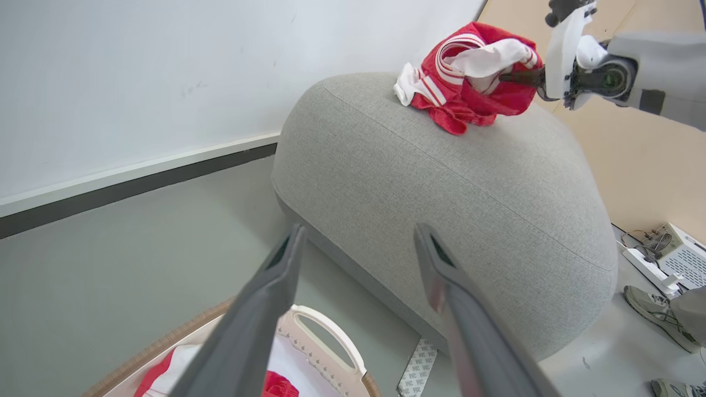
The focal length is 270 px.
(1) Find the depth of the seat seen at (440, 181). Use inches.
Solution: The camera is 14.1 in from the seat seen at (440, 181).
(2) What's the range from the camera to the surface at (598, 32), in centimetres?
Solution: The depth is 111.4 cm.
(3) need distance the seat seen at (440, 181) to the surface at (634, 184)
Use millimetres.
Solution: About 1520 mm apart.
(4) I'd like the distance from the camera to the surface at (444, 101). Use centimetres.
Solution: It's 38.4 cm away.
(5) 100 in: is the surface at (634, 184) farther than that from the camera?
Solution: nope
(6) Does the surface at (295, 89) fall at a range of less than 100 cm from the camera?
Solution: yep
